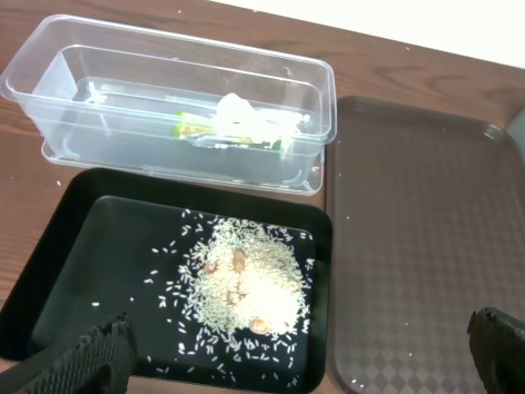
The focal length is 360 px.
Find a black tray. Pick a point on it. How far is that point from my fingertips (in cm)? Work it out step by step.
Where the fingertips would meet: pixel (297, 329), depth ~ 9.5 cm
Black tray: pixel (121, 216), depth ~ 38.8 cm
Ahead = object depth - fingertip depth = 38.8 - 9.5 = 29.3 cm
Right of the fingertips ~ -19.2 cm
Down from the fingertips ~ -1.7 cm
Straight-line distance = sqrt(ahead**2 + right**2 + down**2) = sqrt(29.3**2 + (-19.2)**2 + (-1.7)**2) = 35.1 cm
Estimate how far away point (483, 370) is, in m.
0.088
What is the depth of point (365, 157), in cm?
49.5
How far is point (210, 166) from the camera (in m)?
0.416
